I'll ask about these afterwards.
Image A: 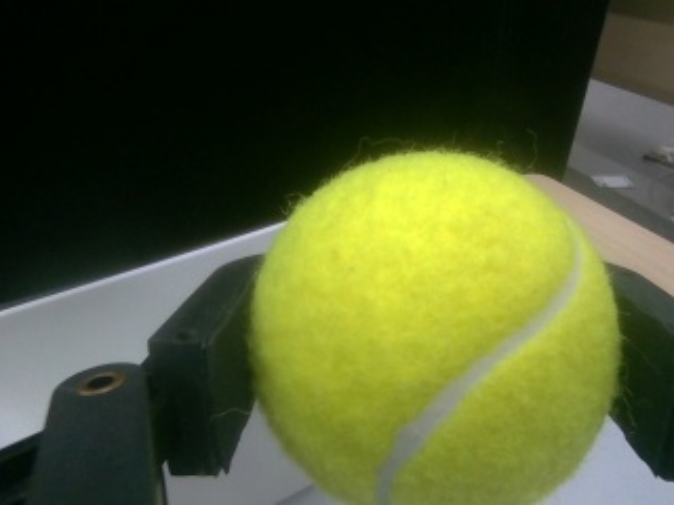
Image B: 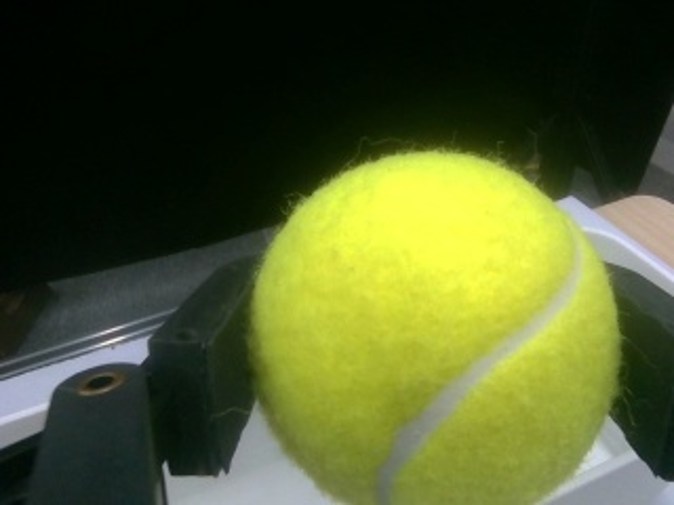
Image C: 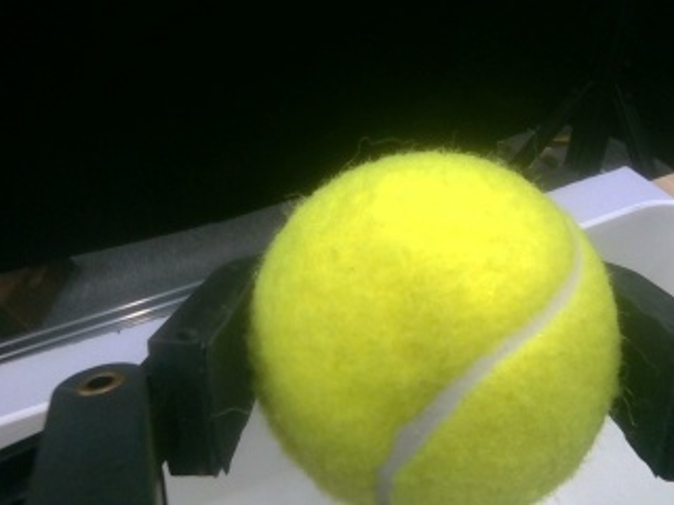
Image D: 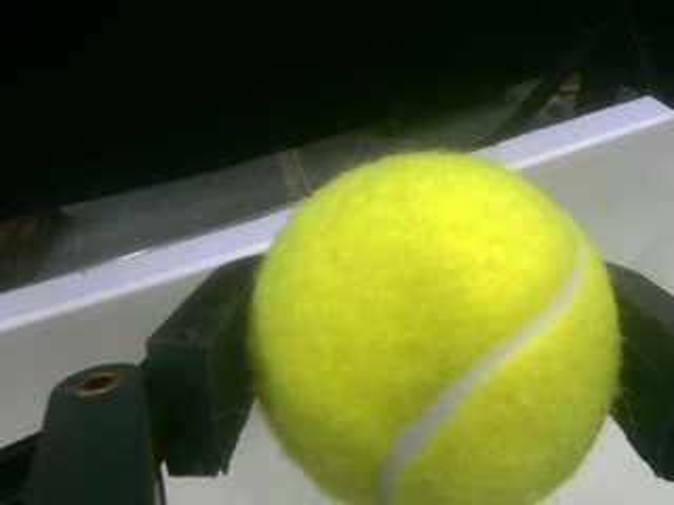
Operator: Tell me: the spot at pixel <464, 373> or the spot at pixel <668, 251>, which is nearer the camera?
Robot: spot at pixel <464, 373>
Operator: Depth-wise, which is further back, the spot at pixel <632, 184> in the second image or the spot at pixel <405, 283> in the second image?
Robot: spot at pixel <632, 184> in the second image
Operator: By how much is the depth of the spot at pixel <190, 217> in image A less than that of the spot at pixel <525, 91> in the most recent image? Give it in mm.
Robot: 211
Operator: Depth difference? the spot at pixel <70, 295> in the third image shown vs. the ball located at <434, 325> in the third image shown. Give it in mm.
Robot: 1199
